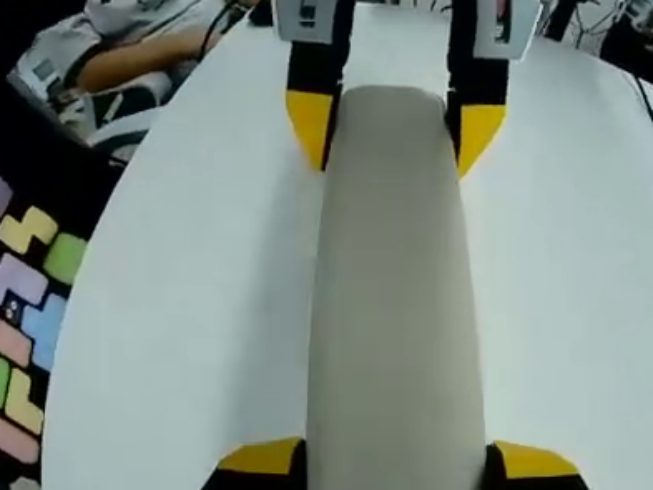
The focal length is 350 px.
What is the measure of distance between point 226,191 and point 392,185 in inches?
5.52

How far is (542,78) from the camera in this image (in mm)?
318

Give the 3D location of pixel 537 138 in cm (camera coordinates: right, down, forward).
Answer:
(17.7, -9.9, 25.6)

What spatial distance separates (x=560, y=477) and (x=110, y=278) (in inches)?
9.92

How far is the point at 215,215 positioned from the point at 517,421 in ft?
0.71

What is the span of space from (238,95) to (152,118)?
0.684 feet

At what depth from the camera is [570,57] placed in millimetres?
367

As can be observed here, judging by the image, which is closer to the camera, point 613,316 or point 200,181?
point 613,316

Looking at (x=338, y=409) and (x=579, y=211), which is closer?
(x=338, y=409)

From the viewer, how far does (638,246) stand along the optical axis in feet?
0.64

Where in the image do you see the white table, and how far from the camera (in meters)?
(603, 321), 0.166 meters

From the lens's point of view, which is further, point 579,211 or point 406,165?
point 579,211

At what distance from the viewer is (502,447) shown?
7.9 centimetres

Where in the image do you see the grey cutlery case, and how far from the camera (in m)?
(392, 354), 0.094 m

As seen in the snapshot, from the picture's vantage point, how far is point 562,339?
163 millimetres

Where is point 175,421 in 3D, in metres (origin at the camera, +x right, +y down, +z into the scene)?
(-0.084, 0.087, 0.155)

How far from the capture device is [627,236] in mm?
200

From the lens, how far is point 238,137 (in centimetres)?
26.1

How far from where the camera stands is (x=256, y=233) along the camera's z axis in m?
0.21
